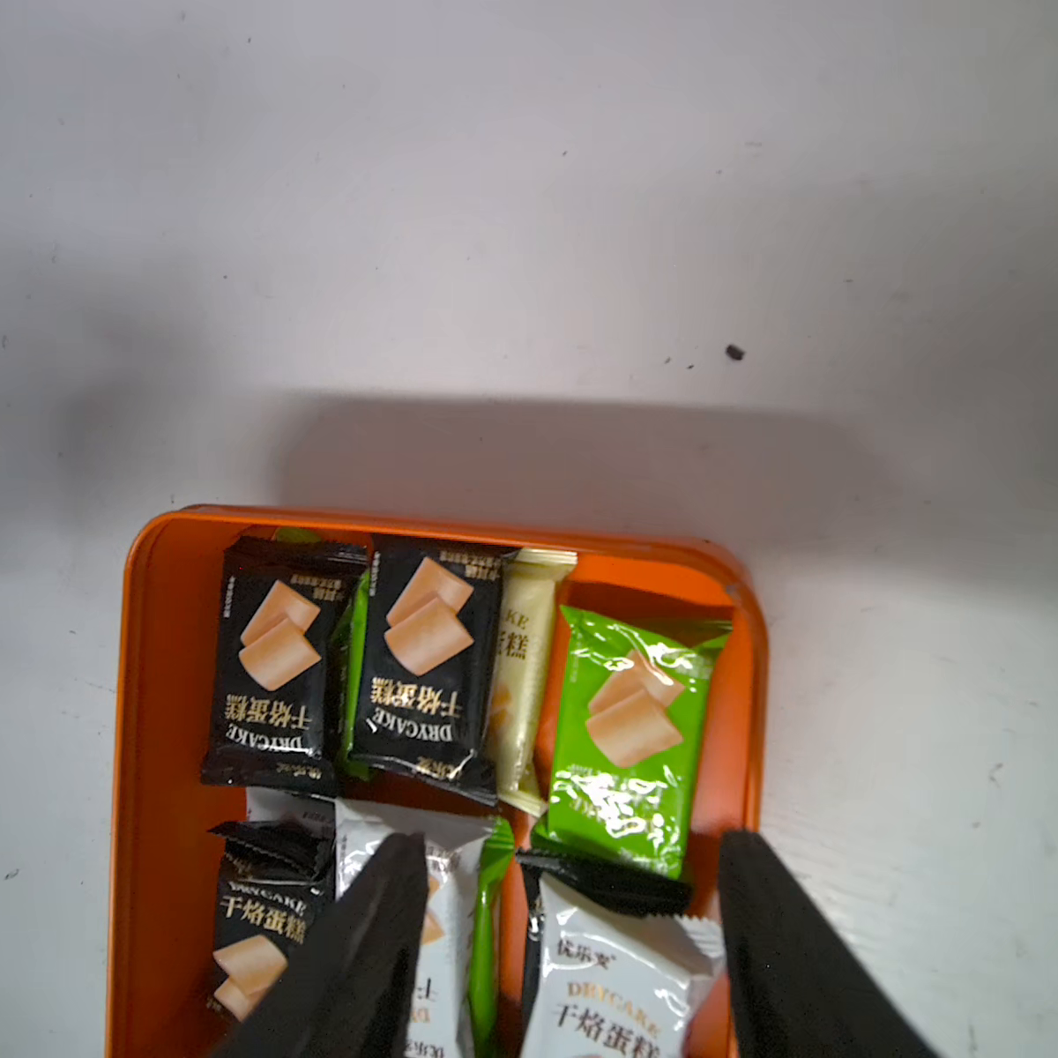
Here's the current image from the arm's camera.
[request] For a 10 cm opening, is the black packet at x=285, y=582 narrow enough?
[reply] yes
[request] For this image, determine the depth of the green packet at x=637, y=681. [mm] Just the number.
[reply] 179
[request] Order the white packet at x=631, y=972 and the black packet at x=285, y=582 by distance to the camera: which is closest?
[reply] white packet
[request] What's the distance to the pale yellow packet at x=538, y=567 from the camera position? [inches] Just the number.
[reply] 7.4
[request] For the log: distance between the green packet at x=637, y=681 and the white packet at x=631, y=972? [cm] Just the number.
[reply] 7.2
